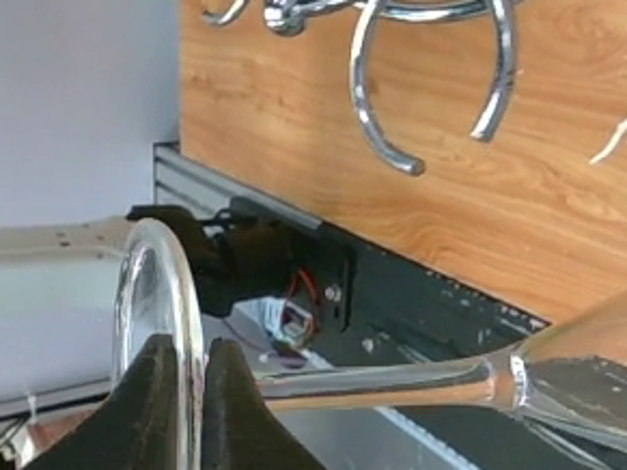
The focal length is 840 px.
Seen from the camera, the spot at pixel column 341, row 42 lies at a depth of 64 cm.
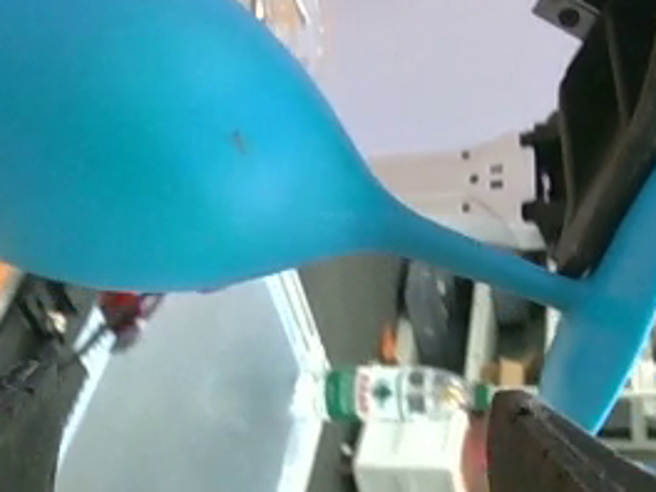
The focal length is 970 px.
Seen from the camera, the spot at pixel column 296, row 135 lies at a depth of 20 cm.
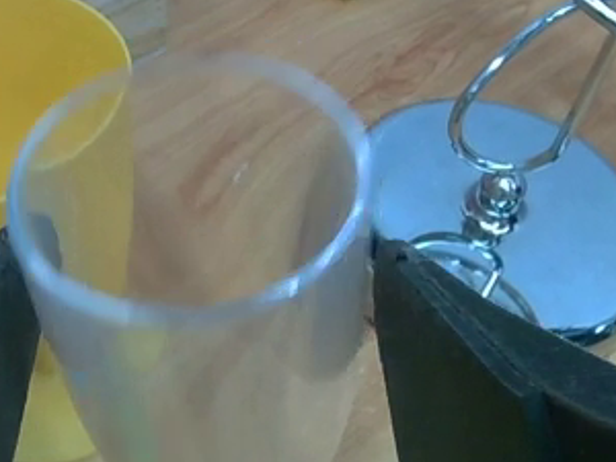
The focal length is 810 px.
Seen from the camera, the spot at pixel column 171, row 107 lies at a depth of 15 cm.
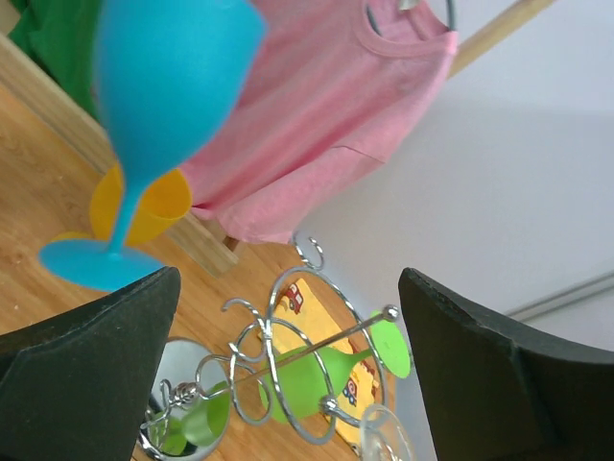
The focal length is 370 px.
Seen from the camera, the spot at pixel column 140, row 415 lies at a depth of 12 cm.
